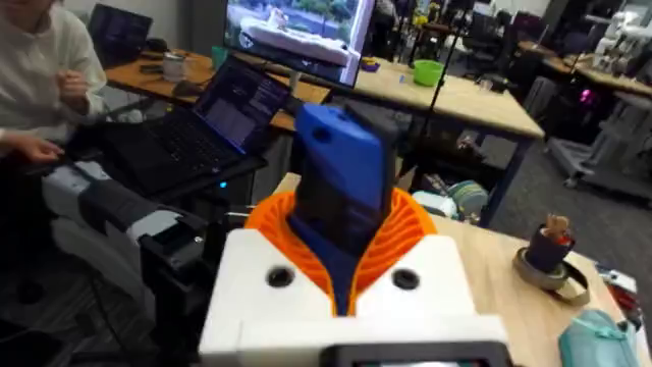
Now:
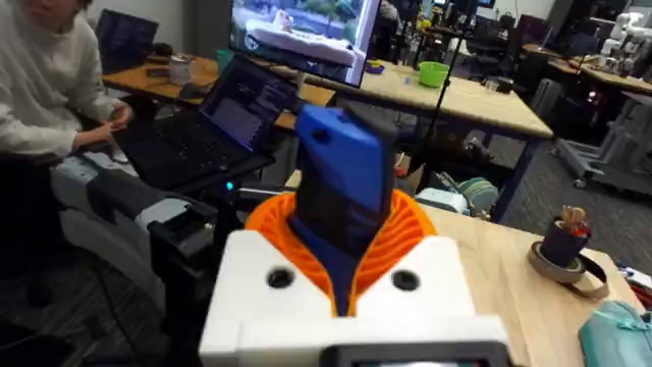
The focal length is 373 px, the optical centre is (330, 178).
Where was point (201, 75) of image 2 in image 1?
[195, 73]
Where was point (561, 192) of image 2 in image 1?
[552, 192]
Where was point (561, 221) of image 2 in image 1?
[546, 229]
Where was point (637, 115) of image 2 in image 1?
[628, 116]
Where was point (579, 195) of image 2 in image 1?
[568, 195]
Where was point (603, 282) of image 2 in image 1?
[585, 289]
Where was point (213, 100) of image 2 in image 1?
[206, 100]
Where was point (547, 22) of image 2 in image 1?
[543, 20]
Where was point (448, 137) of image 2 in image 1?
[442, 136]
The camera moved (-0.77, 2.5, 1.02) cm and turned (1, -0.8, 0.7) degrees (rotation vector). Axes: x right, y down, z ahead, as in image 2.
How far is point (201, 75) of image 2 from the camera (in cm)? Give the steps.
In image 1: (195, 73)
Lens distortion: small
Without the rotation = (195, 73) rotated by (-1, 0.8, -0.7) degrees = (200, 82)
Parallax in y = 82 - 75 = 7 px, too small to triangulate
Depth by eye ≈ 178.9 cm
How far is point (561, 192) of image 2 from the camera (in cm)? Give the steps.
In image 1: (552, 192)
Lens distortion: small
Without the rotation = (552, 192) rotated by (-1, 0.8, -0.7) degrees = (559, 196)
Parallax in y = 196 - 192 = 4 px, too small to triangulate
Depth by eye ≈ 295.2 cm
